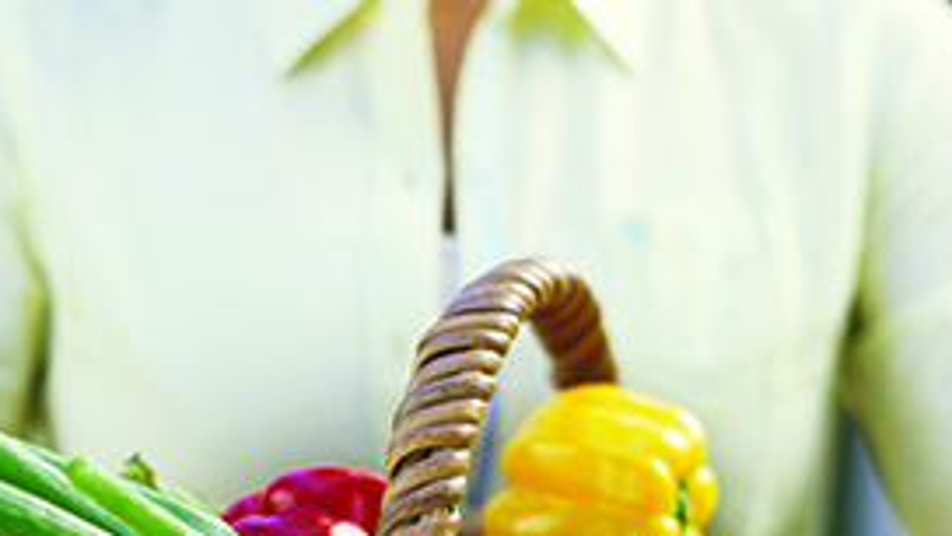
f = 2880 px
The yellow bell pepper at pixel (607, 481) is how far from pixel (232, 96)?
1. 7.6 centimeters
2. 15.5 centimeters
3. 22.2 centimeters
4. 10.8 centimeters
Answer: 3
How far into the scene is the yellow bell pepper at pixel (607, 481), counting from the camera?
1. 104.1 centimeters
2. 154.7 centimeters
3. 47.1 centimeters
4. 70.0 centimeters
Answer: 1
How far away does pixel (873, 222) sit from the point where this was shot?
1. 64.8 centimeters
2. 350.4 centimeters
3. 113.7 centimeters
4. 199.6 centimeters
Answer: 3
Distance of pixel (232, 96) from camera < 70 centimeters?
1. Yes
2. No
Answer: 2
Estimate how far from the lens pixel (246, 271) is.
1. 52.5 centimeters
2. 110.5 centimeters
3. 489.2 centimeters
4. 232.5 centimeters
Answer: 2
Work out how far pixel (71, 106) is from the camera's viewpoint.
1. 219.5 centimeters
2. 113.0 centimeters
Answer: 2
